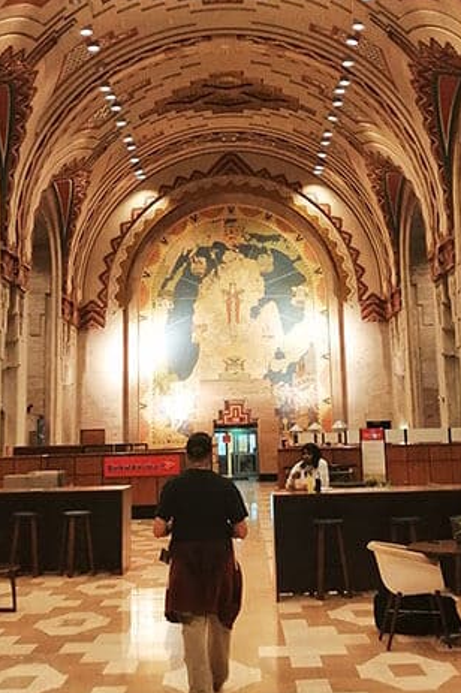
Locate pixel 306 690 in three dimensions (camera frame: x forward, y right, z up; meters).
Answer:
(5.65, 0.40, -1.82)

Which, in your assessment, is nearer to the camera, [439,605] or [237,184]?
[439,605]

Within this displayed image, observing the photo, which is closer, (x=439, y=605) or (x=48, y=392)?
(x=439, y=605)

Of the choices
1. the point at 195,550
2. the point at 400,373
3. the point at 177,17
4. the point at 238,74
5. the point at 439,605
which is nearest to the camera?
the point at 195,550

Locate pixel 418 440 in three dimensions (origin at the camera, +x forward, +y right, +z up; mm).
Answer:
(18138, 3307, -1638)

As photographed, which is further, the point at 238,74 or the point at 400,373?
the point at 400,373

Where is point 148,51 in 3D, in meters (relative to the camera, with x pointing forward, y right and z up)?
(19.71, -1.62, 5.83)

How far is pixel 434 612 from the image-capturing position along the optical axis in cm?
697

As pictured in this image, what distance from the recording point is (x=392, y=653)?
6.48m

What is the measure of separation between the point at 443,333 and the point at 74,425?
11.7 m

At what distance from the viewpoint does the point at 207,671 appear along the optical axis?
5.26 meters

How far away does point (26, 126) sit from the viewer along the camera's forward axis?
1803cm

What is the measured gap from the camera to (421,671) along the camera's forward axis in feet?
19.5

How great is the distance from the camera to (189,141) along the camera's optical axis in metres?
27.2

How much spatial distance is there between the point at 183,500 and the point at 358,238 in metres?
23.5

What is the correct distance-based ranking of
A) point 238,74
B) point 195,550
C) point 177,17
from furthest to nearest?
point 238,74, point 177,17, point 195,550

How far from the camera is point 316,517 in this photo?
29.6 feet

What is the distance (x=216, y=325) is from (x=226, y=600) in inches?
949

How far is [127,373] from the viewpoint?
28925mm

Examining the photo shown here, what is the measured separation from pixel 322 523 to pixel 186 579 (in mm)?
3658

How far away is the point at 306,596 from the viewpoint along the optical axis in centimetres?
889

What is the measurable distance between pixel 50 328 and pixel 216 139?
707cm

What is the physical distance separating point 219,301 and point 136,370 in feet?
10.0
